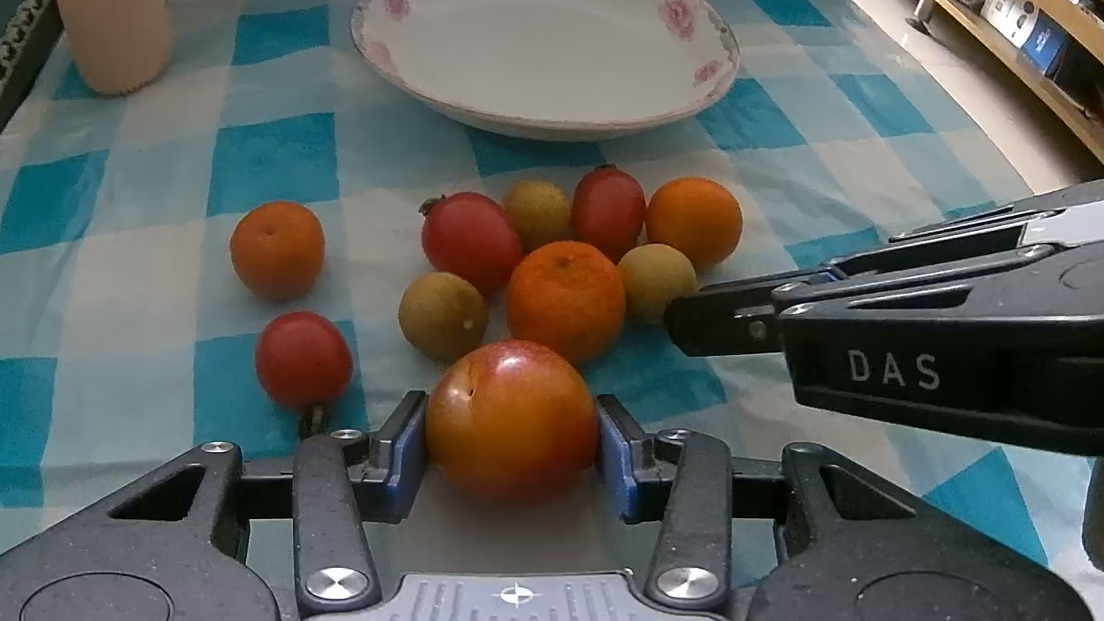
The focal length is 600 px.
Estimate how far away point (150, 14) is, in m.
0.244
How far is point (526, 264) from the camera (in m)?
0.179
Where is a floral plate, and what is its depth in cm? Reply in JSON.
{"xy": [709, 68], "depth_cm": 26.0}
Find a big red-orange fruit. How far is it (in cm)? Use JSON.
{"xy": [510, 418], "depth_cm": 12.5}
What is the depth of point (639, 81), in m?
0.276
